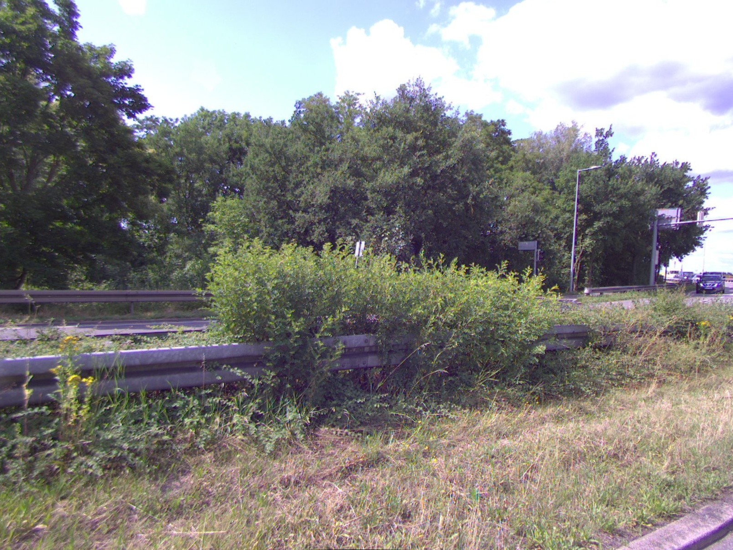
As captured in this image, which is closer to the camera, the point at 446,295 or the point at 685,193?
the point at 446,295

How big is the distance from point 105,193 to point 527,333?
14.4 meters

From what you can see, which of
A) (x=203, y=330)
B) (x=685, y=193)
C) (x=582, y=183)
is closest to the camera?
(x=203, y=330)

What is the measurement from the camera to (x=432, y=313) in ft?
15.2

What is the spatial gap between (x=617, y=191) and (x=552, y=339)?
109 ft

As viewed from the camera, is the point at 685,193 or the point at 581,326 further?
the point at 685,193

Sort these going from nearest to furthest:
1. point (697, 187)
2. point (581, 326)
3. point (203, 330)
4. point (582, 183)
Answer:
point (203, 330) < point (581, 326) < point (582, 183) < point (697, 187)

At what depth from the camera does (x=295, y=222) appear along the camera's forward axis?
29.2 metres

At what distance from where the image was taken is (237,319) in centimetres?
356

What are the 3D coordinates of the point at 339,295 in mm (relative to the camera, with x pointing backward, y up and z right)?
(-3944, -177, -235)

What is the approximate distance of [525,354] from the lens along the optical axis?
5110 mm

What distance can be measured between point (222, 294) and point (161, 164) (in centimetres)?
1417

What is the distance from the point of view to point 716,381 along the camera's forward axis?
5.81 meters

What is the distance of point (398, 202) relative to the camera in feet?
71.8

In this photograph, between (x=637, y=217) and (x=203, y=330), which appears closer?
(x=203, y=330)

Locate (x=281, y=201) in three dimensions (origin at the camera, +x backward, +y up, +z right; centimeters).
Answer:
(-2721, 426, -511)

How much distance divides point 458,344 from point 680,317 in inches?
198

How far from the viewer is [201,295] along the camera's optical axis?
11.7 feet

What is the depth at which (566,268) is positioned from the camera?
114 ft

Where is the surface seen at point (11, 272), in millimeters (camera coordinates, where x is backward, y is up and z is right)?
(-13778, 68, -10948)

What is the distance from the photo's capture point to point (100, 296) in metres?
12.4

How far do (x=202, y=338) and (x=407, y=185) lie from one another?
18.0 m

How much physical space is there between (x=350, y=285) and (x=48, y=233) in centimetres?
1405
